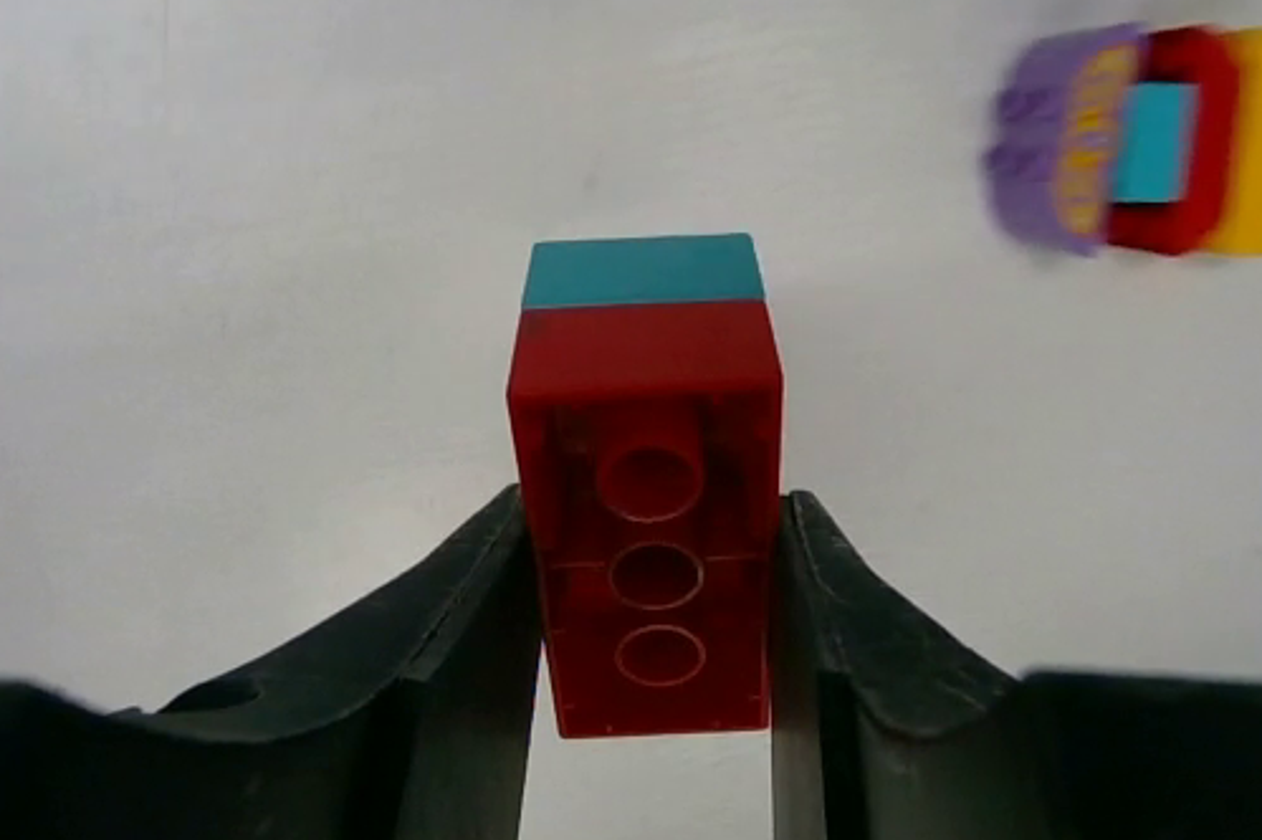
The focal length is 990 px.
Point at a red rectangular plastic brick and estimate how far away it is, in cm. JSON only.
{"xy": [646, 408], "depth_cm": 11.5}
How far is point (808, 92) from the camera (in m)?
0.27
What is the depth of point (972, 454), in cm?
31.4
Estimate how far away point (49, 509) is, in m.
0.25
